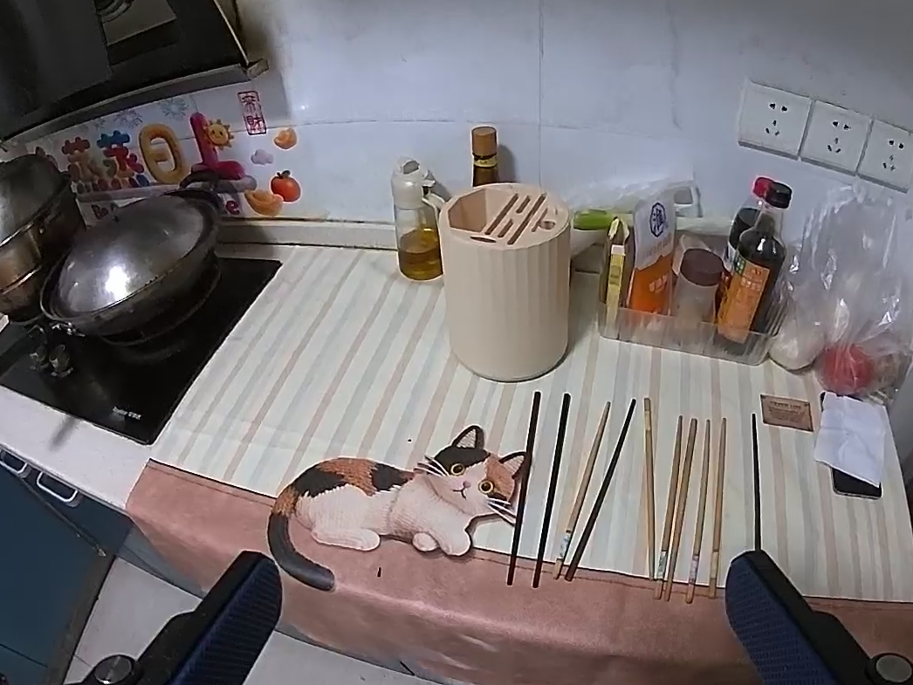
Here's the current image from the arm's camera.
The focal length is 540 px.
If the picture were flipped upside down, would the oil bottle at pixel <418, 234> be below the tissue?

yes

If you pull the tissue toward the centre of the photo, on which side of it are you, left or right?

left

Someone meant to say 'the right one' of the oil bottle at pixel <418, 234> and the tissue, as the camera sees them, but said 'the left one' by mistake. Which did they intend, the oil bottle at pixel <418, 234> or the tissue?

the tissue

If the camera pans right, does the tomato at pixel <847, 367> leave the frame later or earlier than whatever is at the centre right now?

later

